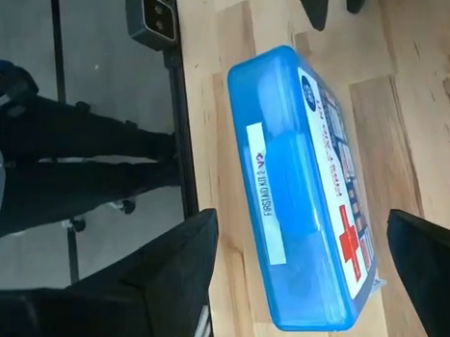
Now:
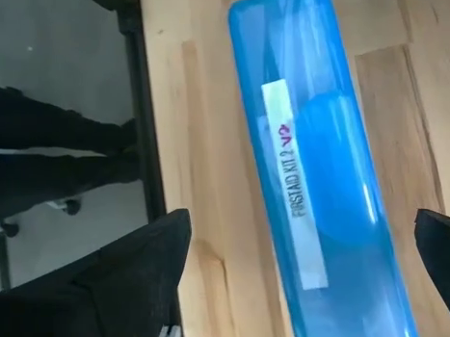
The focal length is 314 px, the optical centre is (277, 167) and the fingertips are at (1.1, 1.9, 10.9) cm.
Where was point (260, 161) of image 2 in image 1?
[245, 177]
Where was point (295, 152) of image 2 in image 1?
[265, 172]
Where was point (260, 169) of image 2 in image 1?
[245, 183]
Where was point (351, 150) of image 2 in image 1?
[303, 171]
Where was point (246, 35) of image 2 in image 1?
[237, 90]
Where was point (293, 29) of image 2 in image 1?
[269, 85]
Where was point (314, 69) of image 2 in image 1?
[281, 115]
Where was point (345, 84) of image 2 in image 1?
[301, 125]
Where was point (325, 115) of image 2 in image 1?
[285, 147]
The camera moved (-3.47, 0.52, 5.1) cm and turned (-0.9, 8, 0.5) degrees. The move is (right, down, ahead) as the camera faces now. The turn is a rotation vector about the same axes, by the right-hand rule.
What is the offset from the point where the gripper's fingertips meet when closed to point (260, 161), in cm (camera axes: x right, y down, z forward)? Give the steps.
Match in image 1: (245, 177)
Lens distortion: small
With the camera's turn undone = (245, 177) rotated by (0.9, -8, -0.5) degrees = (200, 173)
Shift in x = 200 - 260 = -60 px
Pixels from centre = 200 - 277 = -77 px
Depth = (focal length * move right - pixels from centre * move ahead) / shift = (314 * (-3.47) - (-77) * 5.1) / (-60) = (-1089.58 - (-392.7)) / (-60) = -696.88 / (-60) = 11.6 cm
Right of the camera = (x - centre x) * depth / focal length = (260 - 277) * 11.6 / 314 = -0.6 cm
Down from the camera = (y - centre y) * depth / focal length = (161 - 167) * 11.6 / 314 = -0.2 cm
Offset = (right, down, depth) - fingertips = (-0.6, -0.2, 11.6) - (1.1, 1.9, 10.9) = (-1.7, -2.1, 0.7) cm
Between the fingers? maybe
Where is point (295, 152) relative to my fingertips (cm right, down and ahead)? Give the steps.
Match in image 1: (265, 172)
Lens distortion: small
With the camera's turn undone = (265, 172) rotated by (0.9, -8, -0.5) degrees = (221, 167)
Shift in x = 221 - 295 = -74 px
Pixels from centre = 221 - 277 = -56 px
Depth = (focal length * move right - pixels from centre * move ahead) / shift = (314 * (-3.47) - (-56) * 5.1) / (-74) = (-1089.58 - (-285.6)) / (-74) = -803.98 / (-74) = 10.9 cm
Right of the camera = (x - centre x) * depth / focal length = (295 - 277) * 10.9 / 314 = 0.6 cm
Down from the camera = (y - centre y) * depth / focal length = (152 - 167) * 10.9 / 314 = -0.5 cm
Offset = (right, down, depth) - fingertips = (0.6, -0.5, 10.9) - (1.1, 1.9, 10.9) = (-0.5, -2.4, 0.0) cm
Between the fingers? no
